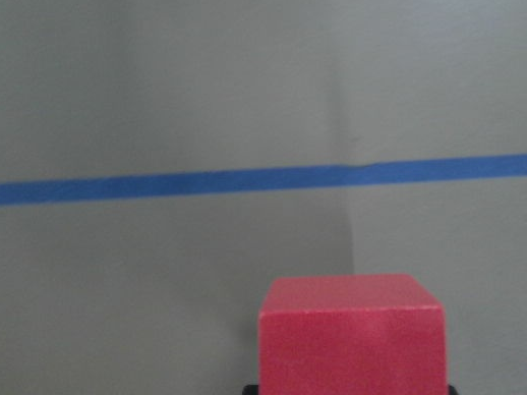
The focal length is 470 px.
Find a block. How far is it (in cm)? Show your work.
Position in the image: (352, 334)
Endpoints: (258, 334), (444, 334)
Size in the image = 444 - 258 = 186 px
True size ~ 5.1 cm
Distance from the camera = focal length * true size / size in the image = 470 * 5.1 / 186 = 12.9 cm
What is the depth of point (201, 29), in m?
0.220
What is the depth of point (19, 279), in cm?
20.8
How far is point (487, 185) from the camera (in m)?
0.216
